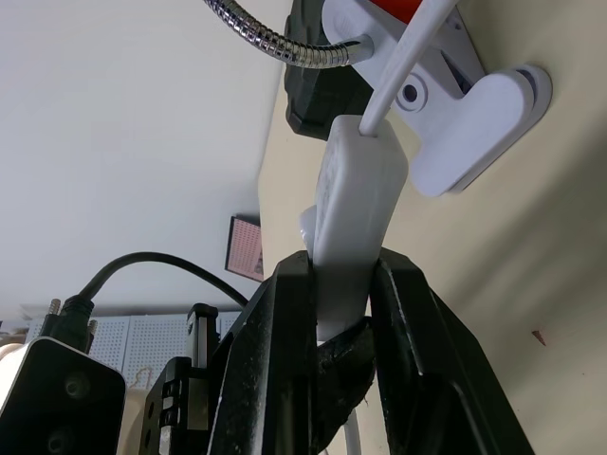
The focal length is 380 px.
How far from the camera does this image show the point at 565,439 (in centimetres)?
12.7

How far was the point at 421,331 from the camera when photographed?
2.54 inches

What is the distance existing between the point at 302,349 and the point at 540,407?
4.99 inches

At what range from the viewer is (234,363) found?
6.5 centimetres

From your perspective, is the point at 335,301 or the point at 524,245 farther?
the point at 524,245

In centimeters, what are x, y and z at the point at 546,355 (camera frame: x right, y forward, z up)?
(9.1, 13.6, -4.7)

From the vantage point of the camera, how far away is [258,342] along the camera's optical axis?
0.06m

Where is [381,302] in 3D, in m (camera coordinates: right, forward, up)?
(0.017, 0.077, -0.016)

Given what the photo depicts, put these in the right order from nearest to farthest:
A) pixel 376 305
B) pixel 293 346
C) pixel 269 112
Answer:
pixel 293 346 → pixel 376 305 → pixel 269 112

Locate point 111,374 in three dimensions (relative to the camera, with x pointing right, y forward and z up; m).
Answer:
(-0.065, 0.128, -0.051)

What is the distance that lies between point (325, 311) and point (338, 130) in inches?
1.69

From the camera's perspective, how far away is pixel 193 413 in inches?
5.17

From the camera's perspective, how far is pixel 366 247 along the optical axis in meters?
0.08

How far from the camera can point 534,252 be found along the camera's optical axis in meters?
0.15

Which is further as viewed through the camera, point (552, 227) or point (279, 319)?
point (552, 227)

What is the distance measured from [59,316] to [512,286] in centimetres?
18.3

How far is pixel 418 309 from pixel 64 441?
113 mm

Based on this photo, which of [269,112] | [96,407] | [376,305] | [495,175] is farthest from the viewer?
[269,112]

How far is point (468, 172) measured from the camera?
16.8 cm

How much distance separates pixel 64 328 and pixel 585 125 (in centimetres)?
20.1

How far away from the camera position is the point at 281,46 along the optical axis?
4.82 inches

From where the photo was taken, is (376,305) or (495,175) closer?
(376,305)

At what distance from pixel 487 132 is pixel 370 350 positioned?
0.10m
